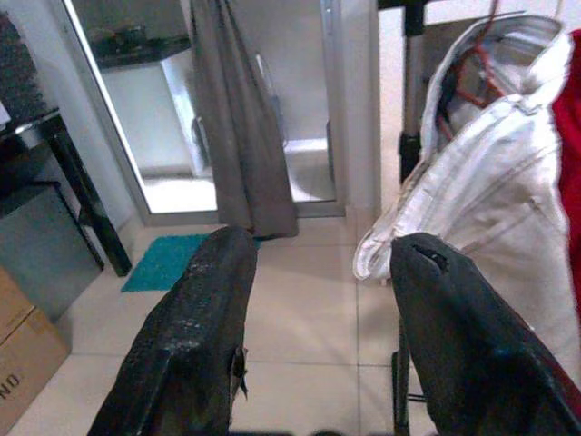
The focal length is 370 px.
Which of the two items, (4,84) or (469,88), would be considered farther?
(4,84)

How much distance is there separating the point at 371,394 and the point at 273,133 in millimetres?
836

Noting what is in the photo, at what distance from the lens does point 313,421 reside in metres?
0.911

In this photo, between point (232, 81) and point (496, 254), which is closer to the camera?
point (496, 254)

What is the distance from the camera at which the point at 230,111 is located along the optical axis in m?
1.214

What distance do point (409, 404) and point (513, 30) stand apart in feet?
2.763

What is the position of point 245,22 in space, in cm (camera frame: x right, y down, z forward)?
(-14.9, -59.6, 110.8)

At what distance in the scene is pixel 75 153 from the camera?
124.4cm

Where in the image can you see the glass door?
(306, 100)

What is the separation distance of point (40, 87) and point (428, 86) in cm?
123.5

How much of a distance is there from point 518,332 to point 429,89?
446 millimetres

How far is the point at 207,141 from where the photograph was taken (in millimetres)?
1285

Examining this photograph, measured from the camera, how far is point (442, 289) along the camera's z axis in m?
0.073

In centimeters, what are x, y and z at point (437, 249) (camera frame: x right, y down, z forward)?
(3.2, 0.7, 8.4)

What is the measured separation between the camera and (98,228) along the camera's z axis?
4.483ft

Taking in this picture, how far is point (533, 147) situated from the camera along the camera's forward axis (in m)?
0.331

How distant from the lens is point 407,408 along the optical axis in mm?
845
